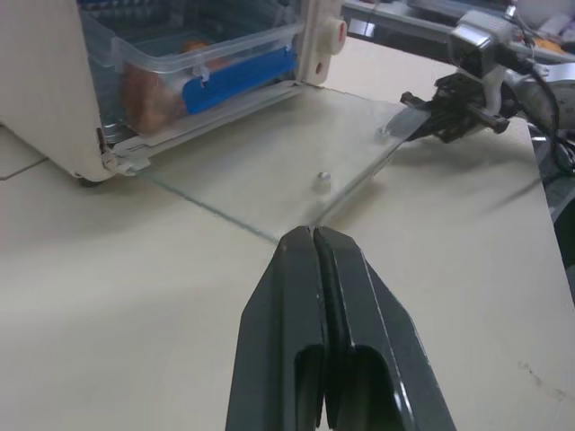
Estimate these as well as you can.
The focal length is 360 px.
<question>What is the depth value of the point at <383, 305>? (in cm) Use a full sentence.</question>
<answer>From the lens, the point at <383, 305> is about 6.6 cm away.</answer>
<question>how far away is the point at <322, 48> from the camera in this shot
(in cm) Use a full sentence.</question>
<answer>The point at <322, 48> appears at a camera distance of 37.2 cm.</answer>
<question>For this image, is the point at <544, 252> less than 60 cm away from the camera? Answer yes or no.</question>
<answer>Yes</answer>
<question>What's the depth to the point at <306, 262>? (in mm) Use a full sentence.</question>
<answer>In this image, the depth of the point at <306, 262> is roughly 74 mm.</answer>
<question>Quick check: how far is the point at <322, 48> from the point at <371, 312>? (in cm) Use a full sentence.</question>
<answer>The straight-line distance between the point at <322, 48> and the point at <371, 312> is 36.5 cm.</answer>
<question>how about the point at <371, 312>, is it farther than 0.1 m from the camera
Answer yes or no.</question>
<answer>No</answer>
